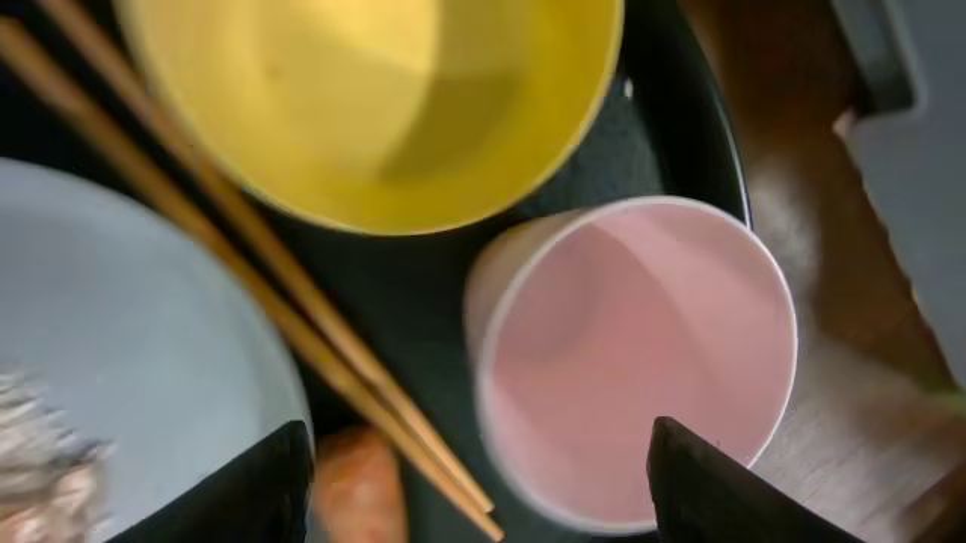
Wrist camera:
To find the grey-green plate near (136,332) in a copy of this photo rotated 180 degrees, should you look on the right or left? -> Right.
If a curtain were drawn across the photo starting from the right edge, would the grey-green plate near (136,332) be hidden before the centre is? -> No.
